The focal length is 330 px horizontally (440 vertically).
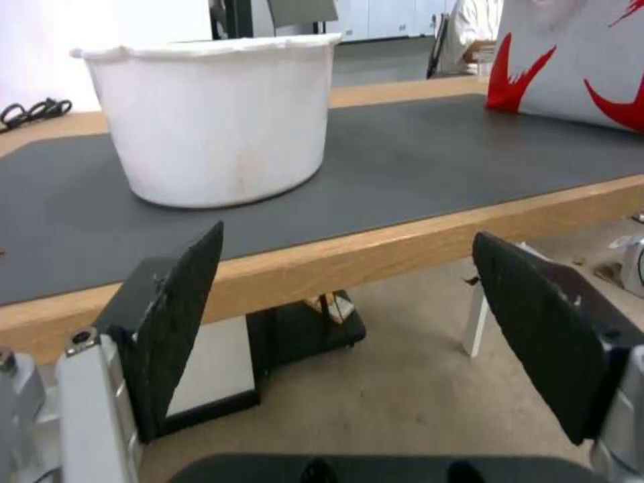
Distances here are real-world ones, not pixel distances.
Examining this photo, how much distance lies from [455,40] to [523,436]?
186.6 cm

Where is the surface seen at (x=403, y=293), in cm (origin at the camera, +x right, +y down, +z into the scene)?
(38.9, 17.6, 151.8)

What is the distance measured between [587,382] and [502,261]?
1.45 inches

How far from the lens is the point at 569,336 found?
0.274 ft

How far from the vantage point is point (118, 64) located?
222mm

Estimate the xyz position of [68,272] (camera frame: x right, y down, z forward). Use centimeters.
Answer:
(-16.8, 1.5, 21.6)

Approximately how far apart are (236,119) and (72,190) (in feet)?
0.669

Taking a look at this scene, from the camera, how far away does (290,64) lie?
247 millimetres

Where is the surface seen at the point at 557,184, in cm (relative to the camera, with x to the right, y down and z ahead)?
(21.5, -3.9, 29.2)

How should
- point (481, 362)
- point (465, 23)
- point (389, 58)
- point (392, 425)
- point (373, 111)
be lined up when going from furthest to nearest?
point (389, 58) → point (465, 23) → point (481, 362) → point (392, 425) → point (373, 111)

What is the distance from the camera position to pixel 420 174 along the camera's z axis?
0.325 meters

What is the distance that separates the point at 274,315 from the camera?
1.337 metres

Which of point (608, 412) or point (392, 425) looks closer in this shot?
point (608, 412)

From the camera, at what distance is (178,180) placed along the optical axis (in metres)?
0.258

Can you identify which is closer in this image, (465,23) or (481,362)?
(481,362)

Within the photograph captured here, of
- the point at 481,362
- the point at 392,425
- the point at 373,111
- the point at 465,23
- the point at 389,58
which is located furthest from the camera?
the point at 389,58

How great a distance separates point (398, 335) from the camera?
1.314 m

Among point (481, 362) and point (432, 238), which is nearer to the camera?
point (432, 238)

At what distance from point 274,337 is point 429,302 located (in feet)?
2.310

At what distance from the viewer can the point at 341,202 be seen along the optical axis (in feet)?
0.916

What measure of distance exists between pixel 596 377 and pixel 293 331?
123.7 centimetres

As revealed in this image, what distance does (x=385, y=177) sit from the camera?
32.1 cm

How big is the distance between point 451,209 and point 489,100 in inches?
14.71
